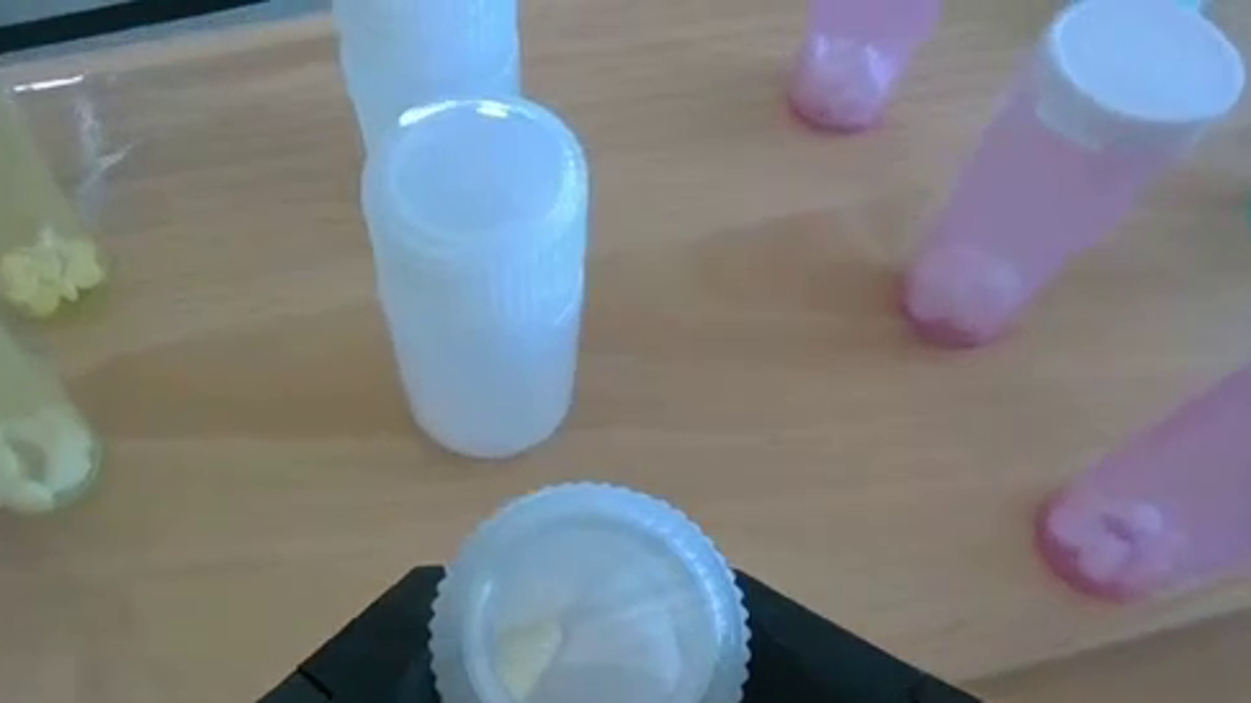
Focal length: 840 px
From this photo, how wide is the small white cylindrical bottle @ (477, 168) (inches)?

1.2 inches

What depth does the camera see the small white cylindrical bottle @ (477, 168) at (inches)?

4.5 inches

